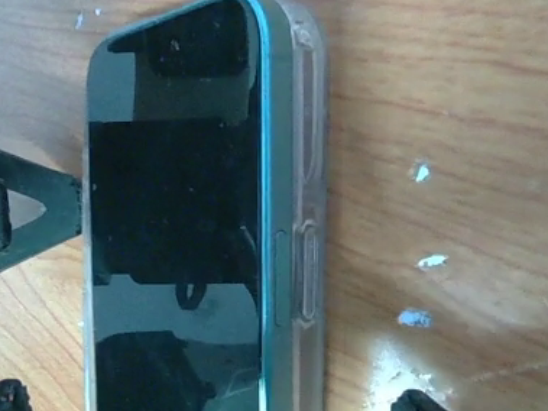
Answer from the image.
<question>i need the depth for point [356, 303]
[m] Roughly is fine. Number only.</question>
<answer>0.12</answer>
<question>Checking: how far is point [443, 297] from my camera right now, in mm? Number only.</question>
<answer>107</answer>
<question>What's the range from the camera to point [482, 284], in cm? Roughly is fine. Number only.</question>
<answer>10</answer>
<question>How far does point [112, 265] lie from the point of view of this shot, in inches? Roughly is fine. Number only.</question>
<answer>5</answer>
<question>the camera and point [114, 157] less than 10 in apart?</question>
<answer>yep</answer>
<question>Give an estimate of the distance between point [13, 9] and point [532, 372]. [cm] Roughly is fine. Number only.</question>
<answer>20</answer>
